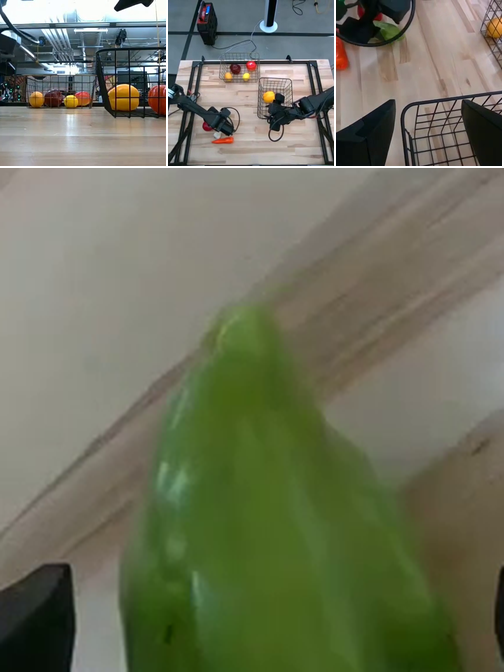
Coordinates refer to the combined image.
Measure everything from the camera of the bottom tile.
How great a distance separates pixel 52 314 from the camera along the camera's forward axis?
0.471 feet

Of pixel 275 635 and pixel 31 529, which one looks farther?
pixel 31 529

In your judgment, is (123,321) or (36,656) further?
(123,321)

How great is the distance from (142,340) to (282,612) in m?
0.07

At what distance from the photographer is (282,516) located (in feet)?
0.31

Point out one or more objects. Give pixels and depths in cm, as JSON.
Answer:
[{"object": "green cucumber", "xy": [270, 668], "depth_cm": 9.2}]

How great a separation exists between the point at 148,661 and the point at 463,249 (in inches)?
3.28

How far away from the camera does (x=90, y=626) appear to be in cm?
14.7

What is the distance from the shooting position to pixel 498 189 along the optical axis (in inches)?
5.04

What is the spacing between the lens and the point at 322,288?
0.440 ft

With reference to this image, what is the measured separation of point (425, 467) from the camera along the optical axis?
0.436 ft

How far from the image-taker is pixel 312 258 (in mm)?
134

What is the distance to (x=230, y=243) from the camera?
5.37 inches

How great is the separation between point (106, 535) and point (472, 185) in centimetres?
9.0

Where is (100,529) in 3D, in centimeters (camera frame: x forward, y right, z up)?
(14.5, -3.0, -2.1)

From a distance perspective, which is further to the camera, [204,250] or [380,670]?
[204,250]

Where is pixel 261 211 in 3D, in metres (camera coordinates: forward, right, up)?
(0.135, 0.001, 0.036)
